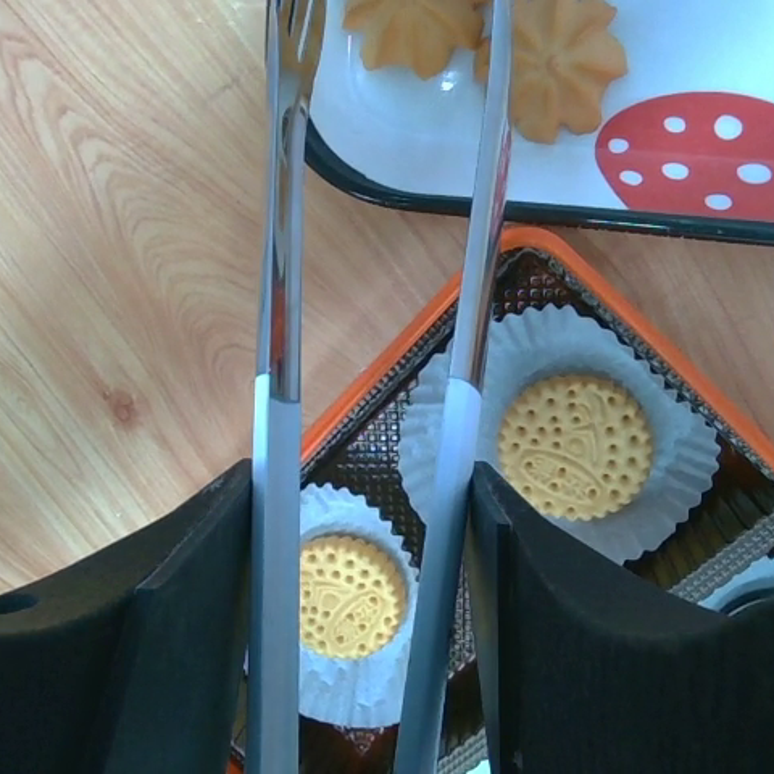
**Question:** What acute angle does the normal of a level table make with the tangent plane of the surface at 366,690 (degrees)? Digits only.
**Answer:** 71

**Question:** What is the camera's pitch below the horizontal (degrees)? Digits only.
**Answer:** 72

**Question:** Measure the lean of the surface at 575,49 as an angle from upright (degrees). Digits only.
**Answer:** 77

